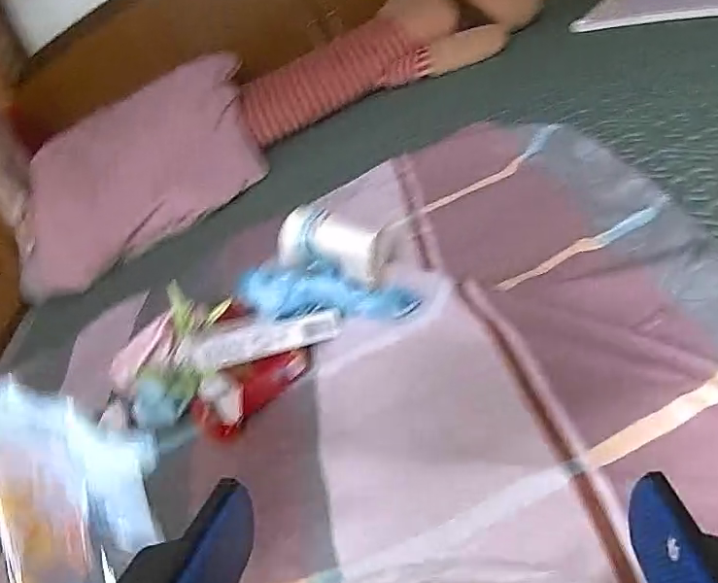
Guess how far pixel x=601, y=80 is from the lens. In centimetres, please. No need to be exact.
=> About 76 centimetres
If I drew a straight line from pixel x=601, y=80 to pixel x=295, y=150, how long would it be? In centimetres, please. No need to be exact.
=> About 59 centimetres
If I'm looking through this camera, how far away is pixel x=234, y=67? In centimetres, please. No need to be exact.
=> About 125 centimetres
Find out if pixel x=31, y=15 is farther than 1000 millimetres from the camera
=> Yes
